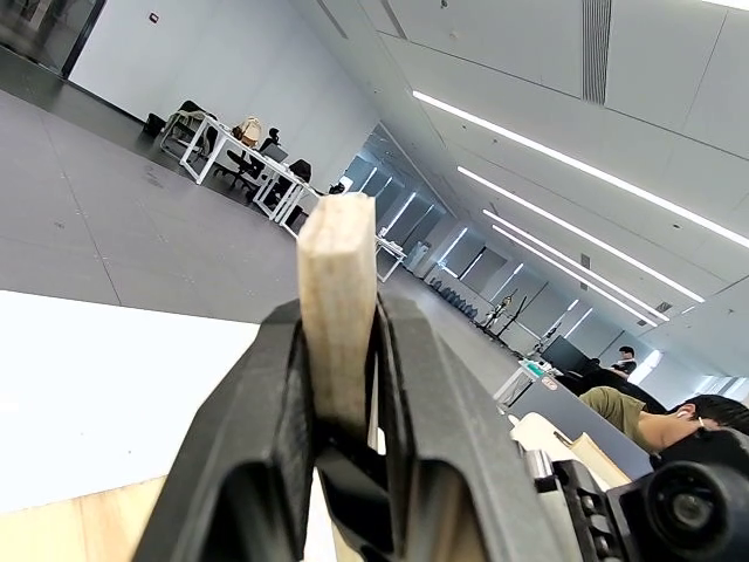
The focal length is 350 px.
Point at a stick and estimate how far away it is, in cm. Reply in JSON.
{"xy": [336, 237], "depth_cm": 6.8}
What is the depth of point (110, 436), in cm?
31.1
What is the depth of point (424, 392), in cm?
6.0
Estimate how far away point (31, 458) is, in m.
0.255
